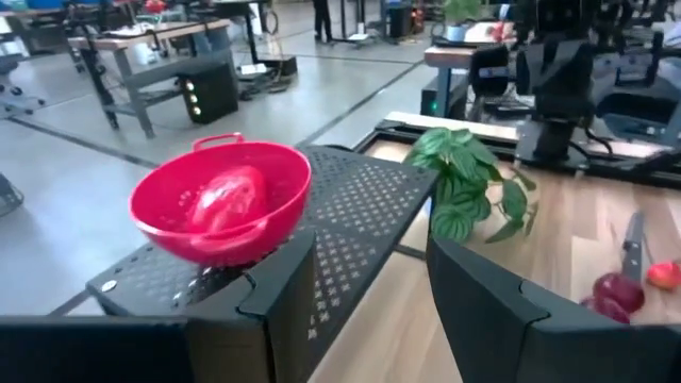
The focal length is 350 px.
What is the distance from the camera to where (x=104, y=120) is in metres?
3.830

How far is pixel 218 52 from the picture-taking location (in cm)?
382.8

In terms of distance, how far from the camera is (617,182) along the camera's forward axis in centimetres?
63.4

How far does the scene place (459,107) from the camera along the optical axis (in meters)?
2.333

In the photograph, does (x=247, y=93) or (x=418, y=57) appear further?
(x=418, y=57)

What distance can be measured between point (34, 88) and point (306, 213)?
6.099 m

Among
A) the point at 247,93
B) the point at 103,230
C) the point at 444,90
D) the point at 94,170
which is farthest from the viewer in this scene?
the point at 247,93

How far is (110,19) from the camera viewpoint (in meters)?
3.360

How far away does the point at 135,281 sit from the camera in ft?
1.006

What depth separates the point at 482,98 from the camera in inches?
18.91

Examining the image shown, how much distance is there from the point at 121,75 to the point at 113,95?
26.55 inches

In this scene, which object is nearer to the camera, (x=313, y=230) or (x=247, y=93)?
(x=313, y=230)

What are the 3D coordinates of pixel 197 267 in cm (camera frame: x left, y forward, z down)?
(13.4, 31.8, 6.7)

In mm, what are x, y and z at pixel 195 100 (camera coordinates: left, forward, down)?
(1508, 3510, -964)

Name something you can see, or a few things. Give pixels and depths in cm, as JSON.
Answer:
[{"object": "red oblong fruit", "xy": [227, 202], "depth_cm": 27.1}]

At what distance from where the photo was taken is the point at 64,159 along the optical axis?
9.939 feet

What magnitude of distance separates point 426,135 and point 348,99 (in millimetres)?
3613

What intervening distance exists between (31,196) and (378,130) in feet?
9.400
